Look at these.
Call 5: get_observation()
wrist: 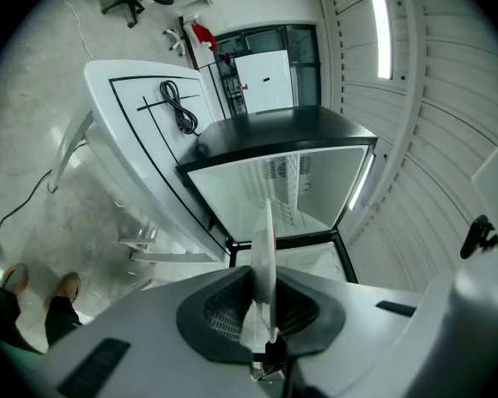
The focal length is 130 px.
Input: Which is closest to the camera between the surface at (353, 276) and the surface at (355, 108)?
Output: the surface at (353, 276)
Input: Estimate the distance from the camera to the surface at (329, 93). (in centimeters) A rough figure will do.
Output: about 210 cm
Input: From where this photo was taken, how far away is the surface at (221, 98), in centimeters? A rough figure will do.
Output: about 253 cm
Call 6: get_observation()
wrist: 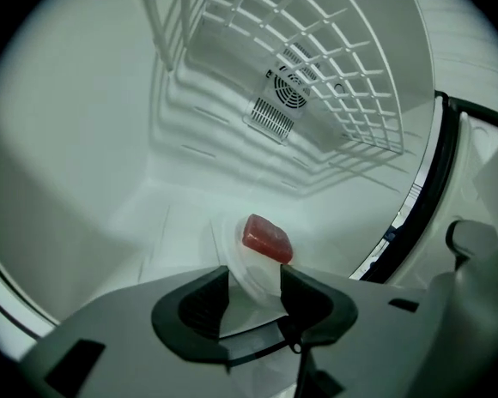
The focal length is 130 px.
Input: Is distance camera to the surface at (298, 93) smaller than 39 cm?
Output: yes
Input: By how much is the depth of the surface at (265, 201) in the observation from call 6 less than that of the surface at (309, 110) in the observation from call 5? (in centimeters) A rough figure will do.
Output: 8 cm
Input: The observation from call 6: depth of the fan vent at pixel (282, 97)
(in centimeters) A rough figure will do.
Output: about 19 cm
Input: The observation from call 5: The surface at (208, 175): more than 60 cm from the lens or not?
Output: no
